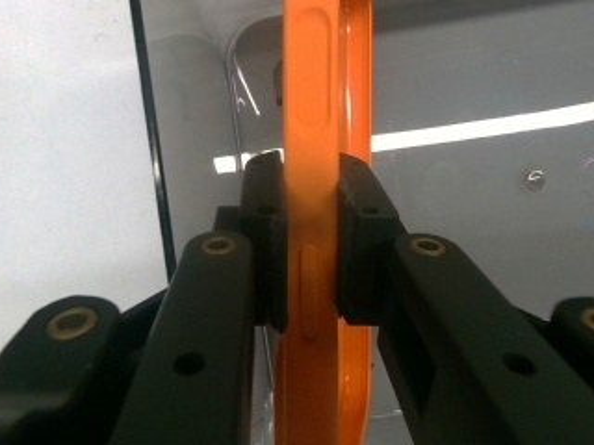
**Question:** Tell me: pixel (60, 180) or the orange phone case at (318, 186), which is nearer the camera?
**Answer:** orange phone case at (318, 186)

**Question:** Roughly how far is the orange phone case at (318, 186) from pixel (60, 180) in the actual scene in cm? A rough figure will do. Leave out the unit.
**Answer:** 13

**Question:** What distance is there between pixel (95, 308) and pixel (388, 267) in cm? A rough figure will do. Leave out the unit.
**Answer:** 6

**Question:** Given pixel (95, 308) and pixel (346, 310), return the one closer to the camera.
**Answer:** pixel (95, 308)

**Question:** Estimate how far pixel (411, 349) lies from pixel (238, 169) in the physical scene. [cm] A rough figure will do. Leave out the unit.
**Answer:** 11

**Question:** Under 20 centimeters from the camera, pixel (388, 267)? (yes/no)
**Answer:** yes

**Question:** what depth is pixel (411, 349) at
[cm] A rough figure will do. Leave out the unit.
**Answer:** 8

